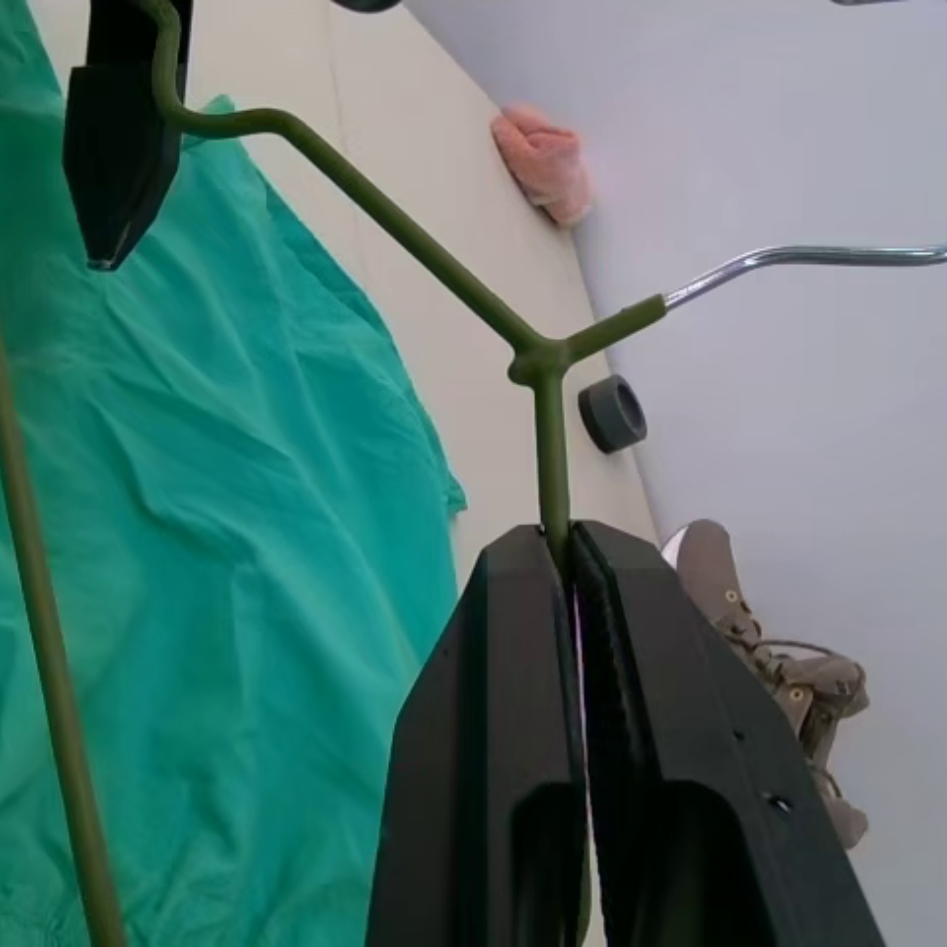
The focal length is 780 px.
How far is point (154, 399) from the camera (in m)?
0.267
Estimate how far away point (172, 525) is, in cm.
25.1
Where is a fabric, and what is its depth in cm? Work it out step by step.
Position in the image: (541, 152)
Edges: (515, 107), (583, 215)
Apparent size = √((583 − 515)² + (215 − 107)²) = 128 px
Real size ≈ 13.3 cm
Depth = focal length × real size ÷ apparent size = 780 × 13.3 ÷ 128 = 81.0 cm
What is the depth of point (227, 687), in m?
0.233
